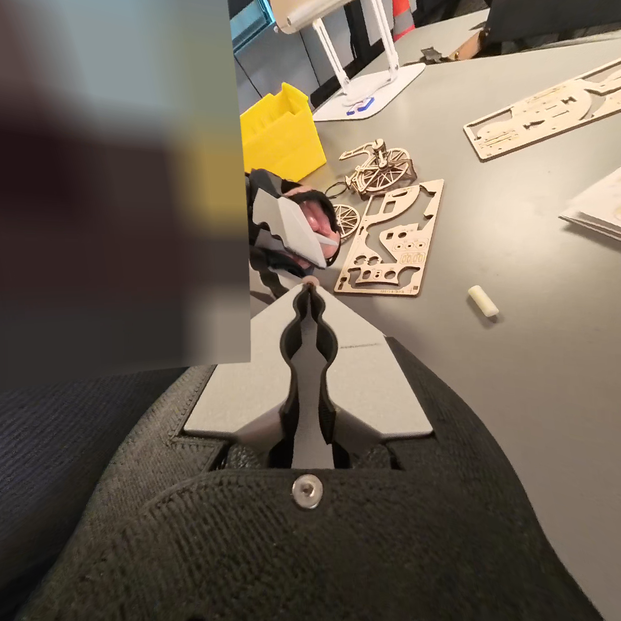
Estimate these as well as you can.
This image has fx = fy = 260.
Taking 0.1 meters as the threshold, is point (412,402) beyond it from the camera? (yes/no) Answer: No.
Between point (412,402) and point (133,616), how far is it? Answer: Around 0.07 meters.
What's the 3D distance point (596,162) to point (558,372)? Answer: Around 0.21 meters.
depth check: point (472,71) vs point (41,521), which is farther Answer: Point (472,71).
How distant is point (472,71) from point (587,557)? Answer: Around 0.60 meters.
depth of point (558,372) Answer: Around 0.17 meters.
